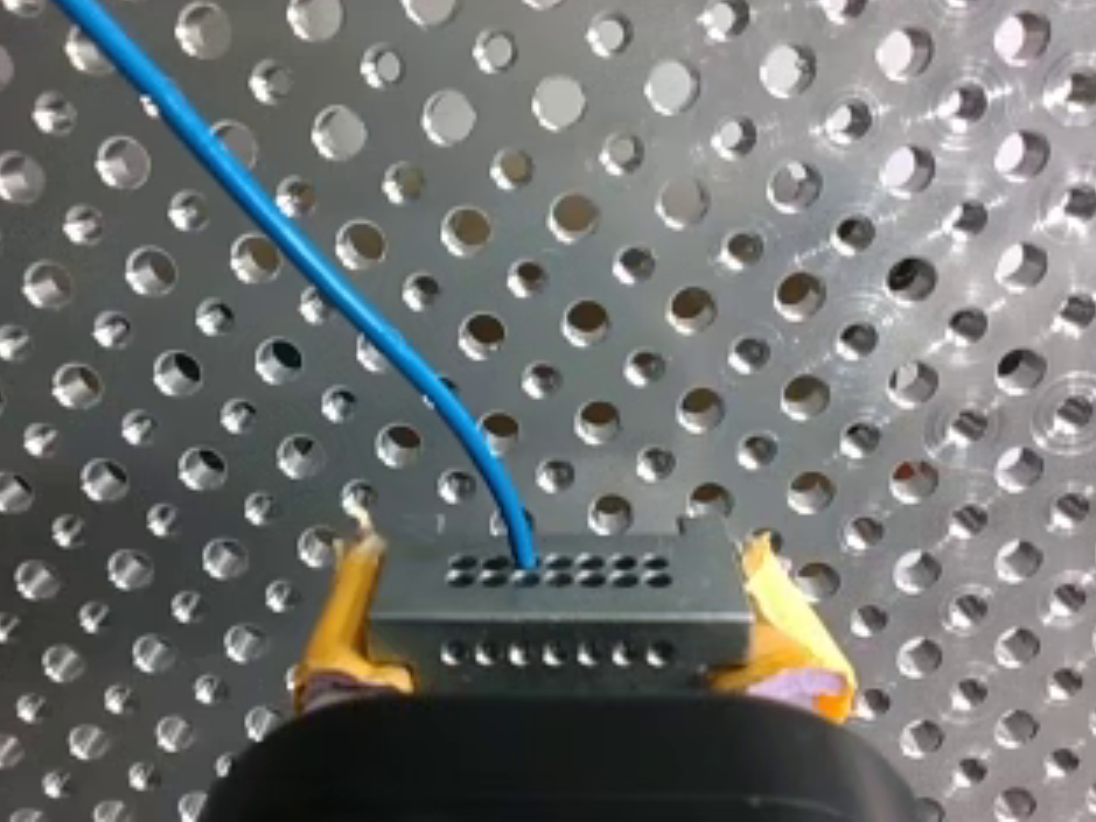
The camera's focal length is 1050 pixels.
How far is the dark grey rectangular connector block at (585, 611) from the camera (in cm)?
11.4
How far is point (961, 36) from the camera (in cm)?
18.3
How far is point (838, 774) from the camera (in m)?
0.078
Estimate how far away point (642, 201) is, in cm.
19.3
